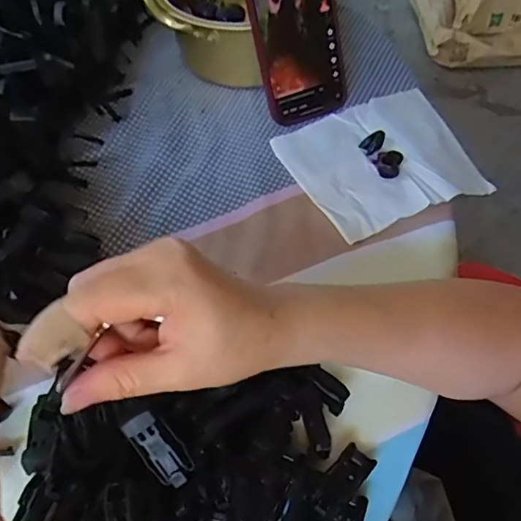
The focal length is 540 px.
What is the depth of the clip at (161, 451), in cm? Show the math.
Edges: (127, 407), (187, 481)
True size: about 5.1 cm
Size in pixels = sqrt((187 - 127)^2 + (481 - 407)^2) = 95 px
Depth = focal length * true size / size in pixels = 540 * 5.1 / 95 = 29.0 cm
